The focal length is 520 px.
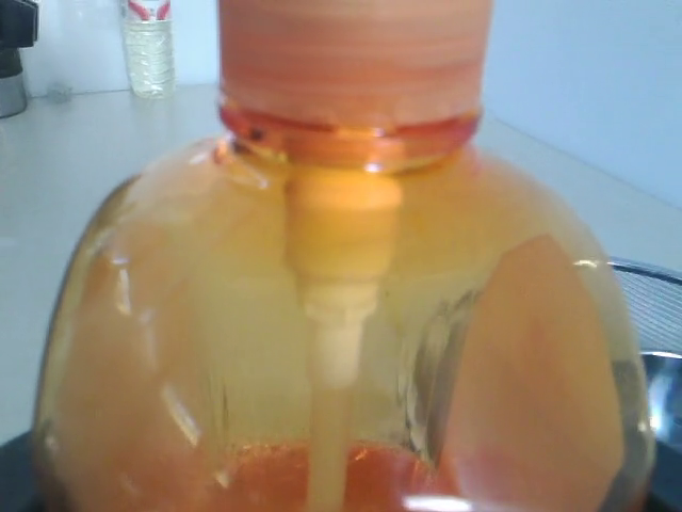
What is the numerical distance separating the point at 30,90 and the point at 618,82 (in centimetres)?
72.2

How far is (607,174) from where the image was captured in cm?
60.3

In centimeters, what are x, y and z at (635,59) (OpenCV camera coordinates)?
(30.6, -18.0, 54.7)

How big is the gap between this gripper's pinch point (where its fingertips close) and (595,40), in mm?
596

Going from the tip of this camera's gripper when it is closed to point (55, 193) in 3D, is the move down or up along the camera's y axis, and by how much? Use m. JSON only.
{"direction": "up", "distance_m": 0.069}

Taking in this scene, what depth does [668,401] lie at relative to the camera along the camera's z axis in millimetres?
246

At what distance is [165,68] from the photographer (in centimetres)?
73.0

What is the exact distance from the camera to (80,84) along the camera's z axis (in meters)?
0.729

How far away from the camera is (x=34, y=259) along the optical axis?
40.3 cm

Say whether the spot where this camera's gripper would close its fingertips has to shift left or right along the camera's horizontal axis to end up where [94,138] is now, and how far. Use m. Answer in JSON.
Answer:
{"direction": "left", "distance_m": 0.283}

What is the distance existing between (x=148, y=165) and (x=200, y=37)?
0.344 meters

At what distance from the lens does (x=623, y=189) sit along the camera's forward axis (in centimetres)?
57.7

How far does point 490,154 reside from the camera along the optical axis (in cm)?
58.7

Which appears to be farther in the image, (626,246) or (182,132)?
(182,132)

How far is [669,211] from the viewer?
53.5cm

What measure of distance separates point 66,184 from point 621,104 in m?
0.577

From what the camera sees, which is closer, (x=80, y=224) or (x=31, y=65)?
(x=80, y=224)

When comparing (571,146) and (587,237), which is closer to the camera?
(587,237)

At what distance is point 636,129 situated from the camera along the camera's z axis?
0.561 meters

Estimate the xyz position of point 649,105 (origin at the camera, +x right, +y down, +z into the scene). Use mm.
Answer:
(318, -131, 543)

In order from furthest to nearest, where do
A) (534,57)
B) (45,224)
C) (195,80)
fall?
(195,80)
(534,57)
(45,224)

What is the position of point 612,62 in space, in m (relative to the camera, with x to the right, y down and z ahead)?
(0.294, -0.184, 0.571)

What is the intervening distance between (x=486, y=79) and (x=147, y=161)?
47.0 centimetres

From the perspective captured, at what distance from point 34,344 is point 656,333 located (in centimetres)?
37.3

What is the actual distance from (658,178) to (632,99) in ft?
0.286

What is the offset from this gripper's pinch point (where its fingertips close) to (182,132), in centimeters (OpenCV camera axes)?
(-19.1, -15.5, 52.6)

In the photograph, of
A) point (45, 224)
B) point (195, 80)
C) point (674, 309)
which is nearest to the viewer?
point (674, 309)
